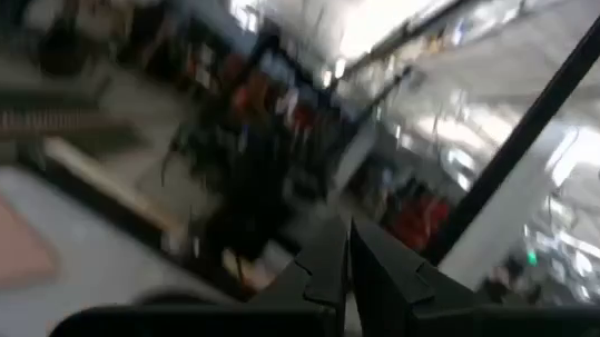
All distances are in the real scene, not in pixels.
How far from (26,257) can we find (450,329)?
569 millimetres

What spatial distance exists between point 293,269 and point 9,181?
0.681 metres

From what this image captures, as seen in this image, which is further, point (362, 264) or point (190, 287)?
point (190, 287)

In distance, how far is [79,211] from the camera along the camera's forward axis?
0.623 metres

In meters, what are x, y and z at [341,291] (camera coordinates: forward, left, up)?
(0.064, -0.007, -0.022)

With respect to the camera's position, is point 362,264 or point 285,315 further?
point 362,264

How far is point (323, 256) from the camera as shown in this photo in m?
0.076

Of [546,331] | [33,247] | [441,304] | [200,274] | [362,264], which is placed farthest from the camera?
[200,274]

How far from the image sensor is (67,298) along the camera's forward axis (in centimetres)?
45.4

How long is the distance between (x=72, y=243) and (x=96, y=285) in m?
0.088

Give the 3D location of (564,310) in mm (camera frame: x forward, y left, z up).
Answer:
(34, -26, -14)

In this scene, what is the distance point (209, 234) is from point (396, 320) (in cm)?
64.9

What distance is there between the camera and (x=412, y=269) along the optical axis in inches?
2.75

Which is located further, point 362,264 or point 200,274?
point 200,274

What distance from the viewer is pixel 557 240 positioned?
352.6 cm

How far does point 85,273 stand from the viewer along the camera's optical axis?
510 mm

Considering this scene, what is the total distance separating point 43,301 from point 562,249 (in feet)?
14.255

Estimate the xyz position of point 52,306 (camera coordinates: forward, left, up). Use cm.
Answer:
(43.0, 28.8, -16.1)

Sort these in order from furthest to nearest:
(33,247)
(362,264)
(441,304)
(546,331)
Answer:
(33,247), (362,264), (441,304), (546,331)

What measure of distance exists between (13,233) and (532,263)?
164.38 inches

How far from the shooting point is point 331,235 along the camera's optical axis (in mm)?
91

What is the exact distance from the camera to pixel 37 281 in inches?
17.67

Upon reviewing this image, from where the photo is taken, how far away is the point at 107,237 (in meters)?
0.610
